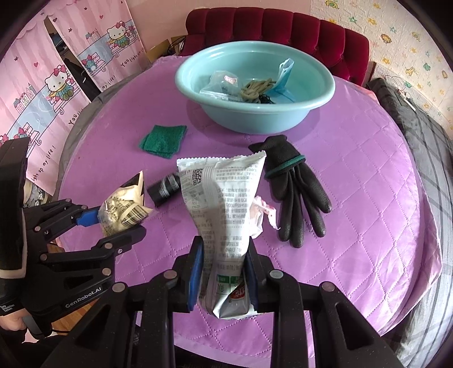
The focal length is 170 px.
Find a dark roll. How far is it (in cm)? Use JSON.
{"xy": [164, 189], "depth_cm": 23.0}
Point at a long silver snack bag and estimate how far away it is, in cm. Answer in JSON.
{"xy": [223, 204], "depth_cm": 10.8}
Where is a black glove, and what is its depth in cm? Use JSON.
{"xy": [294, 186], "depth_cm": 20.4}
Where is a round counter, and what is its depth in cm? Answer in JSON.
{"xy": [368, 184], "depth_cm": 21.3}
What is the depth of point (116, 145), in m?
0.315
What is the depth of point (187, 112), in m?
0.322
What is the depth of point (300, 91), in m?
0.286
